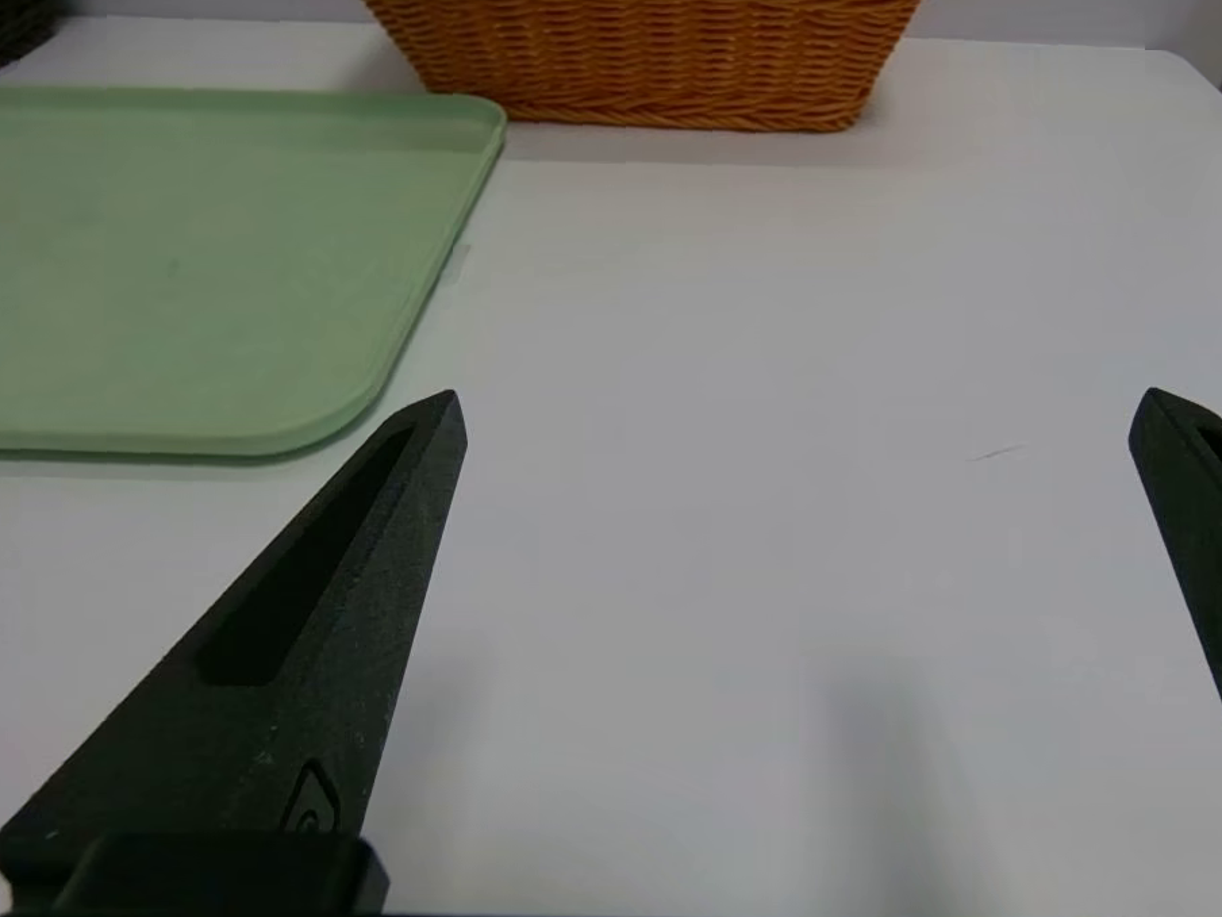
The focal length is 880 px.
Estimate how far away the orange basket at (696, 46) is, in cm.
42.8
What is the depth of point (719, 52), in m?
0.42
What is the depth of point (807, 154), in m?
0.43
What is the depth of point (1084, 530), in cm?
25.0
